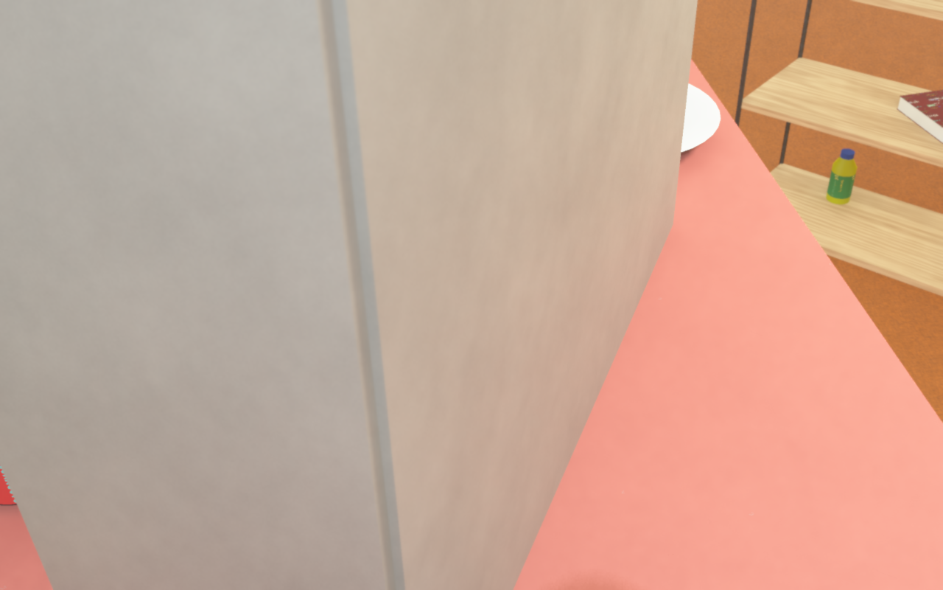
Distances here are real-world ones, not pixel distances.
Going straight from pixel (396, 93) to pixel (267, 546) covers seventeen centimetres.
The camera sees pixel (396, 93) at a depth of twenty-five centimetres.
Relative to the camera, pixel (169, 568) sits at a depth of thirty-seven centimetres.
